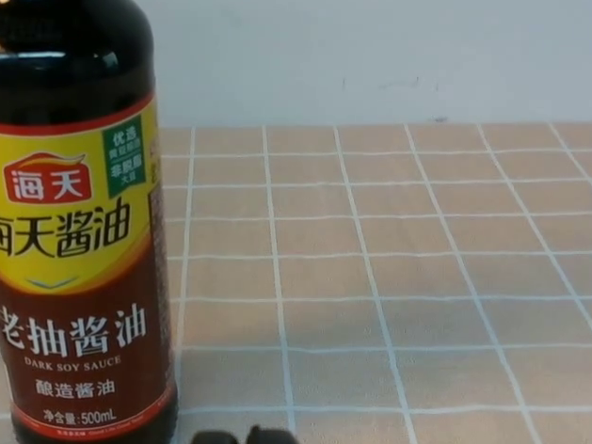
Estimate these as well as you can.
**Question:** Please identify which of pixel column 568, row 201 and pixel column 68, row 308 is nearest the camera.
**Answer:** pixel column 68, row 308

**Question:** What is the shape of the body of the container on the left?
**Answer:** Roughly cylindrical

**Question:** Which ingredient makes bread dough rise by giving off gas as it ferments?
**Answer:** Yeast

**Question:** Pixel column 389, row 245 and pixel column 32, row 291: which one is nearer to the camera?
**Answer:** pixel column 32, row 291

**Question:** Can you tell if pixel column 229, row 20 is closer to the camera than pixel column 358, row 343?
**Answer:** No

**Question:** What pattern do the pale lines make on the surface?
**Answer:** A grid of squares

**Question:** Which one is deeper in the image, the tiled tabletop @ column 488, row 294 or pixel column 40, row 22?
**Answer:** tiled tabletop @ column 488, row 294

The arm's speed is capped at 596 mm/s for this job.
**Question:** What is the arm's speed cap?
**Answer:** 596 mm/s

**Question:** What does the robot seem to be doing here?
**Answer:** It seems to be approaching or handling a bottle on a table.

